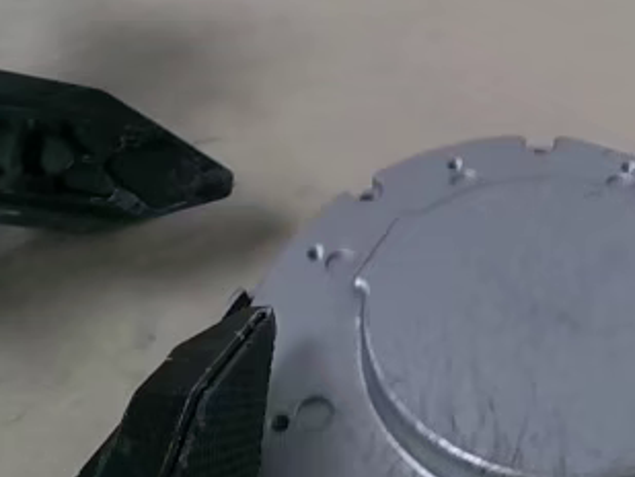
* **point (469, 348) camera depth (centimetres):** 9.9
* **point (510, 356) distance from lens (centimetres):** 9.7
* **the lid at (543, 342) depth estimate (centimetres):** 9.6
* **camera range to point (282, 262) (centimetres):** 12.2
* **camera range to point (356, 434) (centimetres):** 10.4
